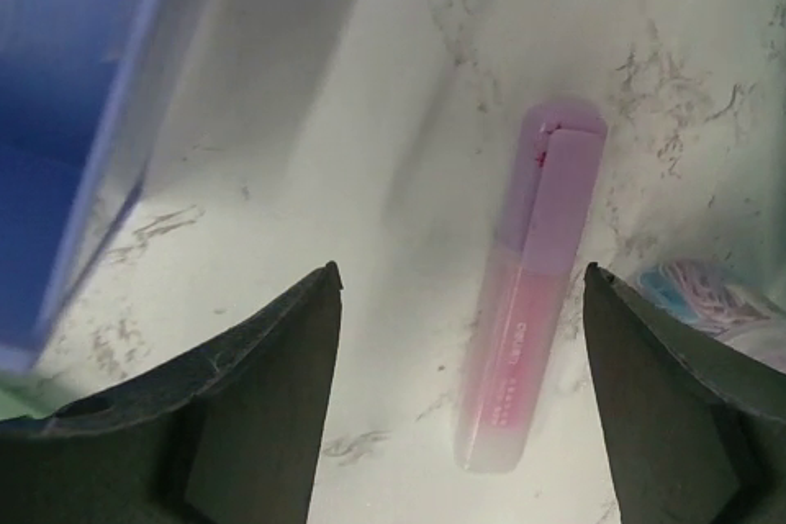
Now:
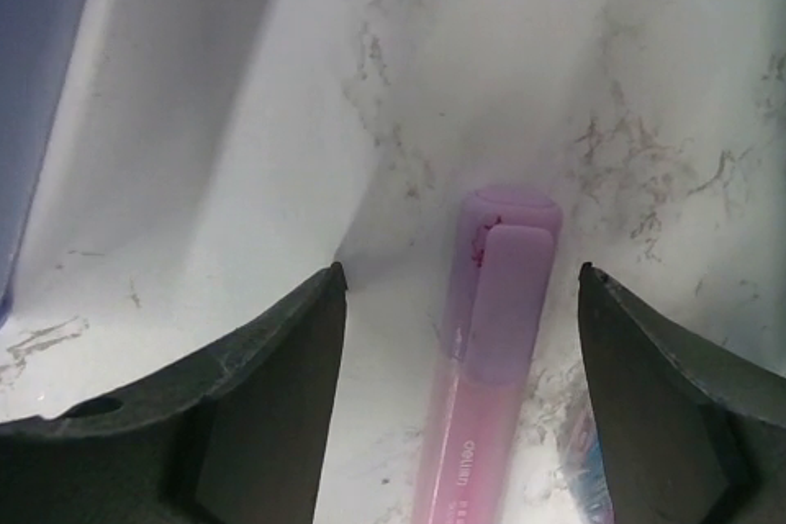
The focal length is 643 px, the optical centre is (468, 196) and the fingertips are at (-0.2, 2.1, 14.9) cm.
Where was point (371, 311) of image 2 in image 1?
[439, 211]
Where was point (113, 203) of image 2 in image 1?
[234, 108]
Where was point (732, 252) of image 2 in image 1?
[739, 173]
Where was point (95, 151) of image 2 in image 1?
[223, 63]
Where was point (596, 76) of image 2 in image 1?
[636, 15]
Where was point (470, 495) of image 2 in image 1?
[519, 373]
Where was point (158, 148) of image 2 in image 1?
[274, 63]
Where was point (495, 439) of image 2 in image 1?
[543, 323]
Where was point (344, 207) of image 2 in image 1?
[426, 117]
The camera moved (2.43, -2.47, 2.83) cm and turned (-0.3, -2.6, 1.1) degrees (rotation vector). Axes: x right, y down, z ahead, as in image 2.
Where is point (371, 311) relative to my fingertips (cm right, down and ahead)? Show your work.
In image 1: (439, 211)
Lens distortion: small
Without the rotation = (439, 211) rotated by (0.3, 2.6, -1.1) degrees = (468, 208)
Disparity in y = 208 - 311 = -103 px
Pixels from centre = 208 - 196 = 12 px
Depth = (focal length * move down - pixels from centre * move ahead) / disparity = (643 * (-2.47) - 12 * 2.83) / (-103) = (-1588.21 - 33.96) / (-103) = -1622.17 / (-103) = 15.7 cm
Right of the camera = (x - centre x) * depth / focal length = (371 - 468) * 15.7 / 643 = -2.4 cm
Down from the camera = (y - centre y) * depth / focal length = (311 - 196) * 15.7 / 643 = 2.8 cm
Offset = (right, down, depth) - fingertips = (-2.4, 2.8, 15.7) - (-0.2, 2.1, 14.9) = (-2.2, 0.7, 0.8) cm
If I closed now, would that point be between the fingertips? maybe
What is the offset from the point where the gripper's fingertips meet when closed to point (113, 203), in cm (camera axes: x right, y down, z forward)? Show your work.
In image 1: (234, 108)
Lens distortion: small
Without the rotation = (234, 108) rotated by (0.3, 2.6, -1.1) degrees = (265, 110)
Disparity in x = 265 - 113 = 152 px
Pixels from centre = 265 - 468 = -203 px
Depth = (focal length * move right - pixels from centre * move ahead) / disparity = (643 * 2.43 - (-203) * 2.83) / 152 = (1562.49 - (-574.49)) / 152 = 2136.98 / 152 = 14.1 cm
Right of the camera = (x - centre x) * depth / focal length = (113 - 468) * 14.1 / 643 = -7.8 cm
Down from the camera = (y - centre y) * depth / focal length = (203 - 196) * 14.1 / 643 = 0.2 cm
Offset = (right, down, depth) - fingertips = (-7.8, 0.2, 14.1) - (-0.2, 2.1, 14.9) = (-7.6, -1.9, -0.8) cm
If I closed now, would that point be between the fingertips? no
